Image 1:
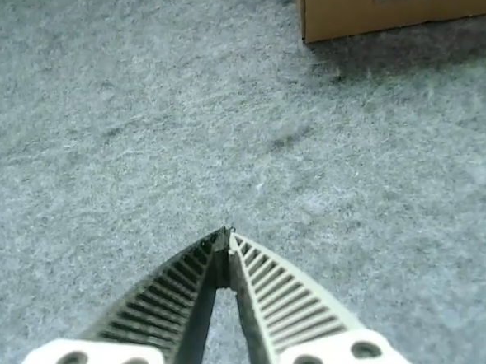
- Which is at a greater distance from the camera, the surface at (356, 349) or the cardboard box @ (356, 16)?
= cardboard box @ (356, 16)
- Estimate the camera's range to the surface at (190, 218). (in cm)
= 18.0
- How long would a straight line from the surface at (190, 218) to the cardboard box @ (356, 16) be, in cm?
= 13.0
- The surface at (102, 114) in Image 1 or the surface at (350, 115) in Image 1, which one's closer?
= surface at (350, 115) in Image 1
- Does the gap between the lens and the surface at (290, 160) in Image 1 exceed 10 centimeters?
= yes
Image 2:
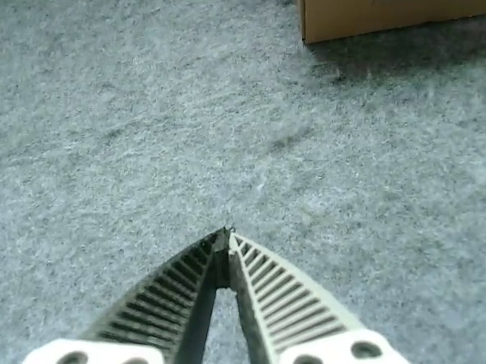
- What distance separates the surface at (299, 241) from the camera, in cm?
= 16.7
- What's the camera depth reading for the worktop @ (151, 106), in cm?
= 20.9
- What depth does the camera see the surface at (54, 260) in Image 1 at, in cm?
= 18.6
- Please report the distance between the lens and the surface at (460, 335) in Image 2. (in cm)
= 14.3
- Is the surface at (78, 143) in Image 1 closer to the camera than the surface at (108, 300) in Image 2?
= no
